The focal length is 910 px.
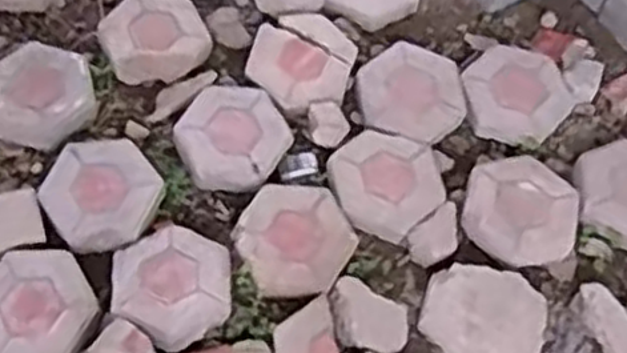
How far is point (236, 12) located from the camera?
180.9 centimetres

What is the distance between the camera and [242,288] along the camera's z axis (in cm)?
155.3

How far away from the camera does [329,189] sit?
64.96 inches

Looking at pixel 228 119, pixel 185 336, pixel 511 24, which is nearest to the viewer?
pixel 185 336

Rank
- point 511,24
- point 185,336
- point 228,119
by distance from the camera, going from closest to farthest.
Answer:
point 185,336
point 228,119
point 511,24

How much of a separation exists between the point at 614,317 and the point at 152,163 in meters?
0.84

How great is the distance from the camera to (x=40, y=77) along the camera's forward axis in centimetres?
164.9

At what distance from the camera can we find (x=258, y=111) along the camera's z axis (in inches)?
66.87

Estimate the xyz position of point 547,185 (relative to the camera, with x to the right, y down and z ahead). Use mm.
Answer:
(419, 15, 1679)

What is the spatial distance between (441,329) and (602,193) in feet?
1.29

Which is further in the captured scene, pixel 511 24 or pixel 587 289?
pixel 511 24

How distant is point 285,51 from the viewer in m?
1.77

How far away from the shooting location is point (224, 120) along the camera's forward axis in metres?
1.69

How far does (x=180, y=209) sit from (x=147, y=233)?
0.305 feet

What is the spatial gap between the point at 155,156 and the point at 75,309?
332 mm

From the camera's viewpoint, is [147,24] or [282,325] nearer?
[282,325]

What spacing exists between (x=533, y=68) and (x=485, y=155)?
7.84 inches

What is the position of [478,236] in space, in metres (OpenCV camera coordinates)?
(0.290, 0.104, 1.651)

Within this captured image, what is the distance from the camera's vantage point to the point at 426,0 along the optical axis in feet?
6.10

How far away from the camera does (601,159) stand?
1.70 metres

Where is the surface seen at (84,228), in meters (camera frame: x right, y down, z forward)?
(-0.388, 0.088, 1.528)

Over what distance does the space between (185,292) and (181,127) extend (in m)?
0.34
